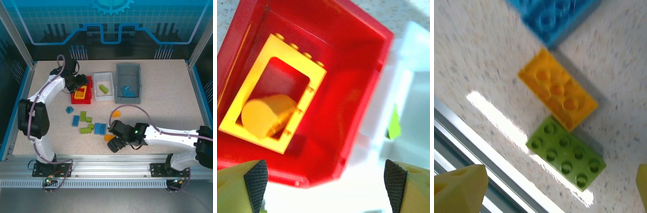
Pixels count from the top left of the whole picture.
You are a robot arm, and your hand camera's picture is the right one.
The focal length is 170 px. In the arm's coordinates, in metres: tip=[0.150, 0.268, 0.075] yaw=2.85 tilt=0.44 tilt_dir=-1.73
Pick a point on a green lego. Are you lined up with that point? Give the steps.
Green lego: at (566, 153)
Where the gripper would land: (564, 149)
Gap right in the picture ≈ 0.001 m
Gap up in the picture ≈ -0.004 m
Picture right, in the arm's axes = (cos(yaw), sin(yaw)) = (cos(2.85), sin(2.85)) = (-0.958, 0.287)
Picture up, in the arm's axes = (-sin(yaw), cos(yaw)) = (-0.287, -0.958)
Move = gap right · picture right + gap up · picture up = 0.001 · (-0.958, 0.287) + (-0.004) · (-0.287, -0.958) = (0.000, 0.004) m
Goal = tip + move = (0.150, 0.268) + (0.000, 0.004) = (0.150, 0.272) m
Distance to move = √(0.000² + 0.004²) = 0.004 m
Lined up (within 0.02 m)? 0.004 < 0.02, so yes
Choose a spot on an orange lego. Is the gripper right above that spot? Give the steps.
Orange lego: at (558, 91)
Where the gripper would land: (564, 149)
Gap right in the picture ≈ -0.005 m
Gap up in the picture ≈ 0.047 m
Picture right, in the arm's axes = (cos(yaw), sin(yaw)) = (cos(2.85), sin(2.85)) = (-0.958, 0.287)
Picture up, in the arm's axes = (-sin(yaw), cos(yaw)) = (-0.287, -0.958)
Move = gap right · picture right + gap up · picture up = -0.005 · (-0.958, 0.287) + 0.047 · (-0.287, -0.958) = (-0.009, -0.046) m
Goal = tip + move = (0.150, 0.268) + (-0.009, -0.046) = (0.141, 0.222) m
Distance to move = √((-0.009)² + (-0.046)²) = 0.047 m
Lined up (within 0.02 m)? 0.047 ≥ 0.02, so no
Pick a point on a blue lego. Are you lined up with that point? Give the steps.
Blue lego: at (553, 15)
Where the gripper would land: (564, 149)
Gap right in the picture ≈ -0.008 m
Gap up in the picture ≈ 0.106 m
Picture right, in the arm's axes = (cos(yaw), sin(yaw)) = (cos(2.85), sin(2.85)) = (-0.958, 0.287)
Picture up, in the arm's axes = (-sin(yaw), cos(yaw)) = (-0.287, -0.958)
Move = gap right · picture right + gap up · picture up = -0.008 · (-0.958, 0.287) + 0.106 · (-0.287, -0.958) = (-0.023, -0.104) m
Goal = tip + move = (0.150, 0.268) + (-0.023, -0.104) = (0.127, 0.164) m
Distance to move = √((-0.023)² + (-0.104)²) = 0.107 m
Lined up (within 0.02 m)? 0.107 ≥ 0.02, so no
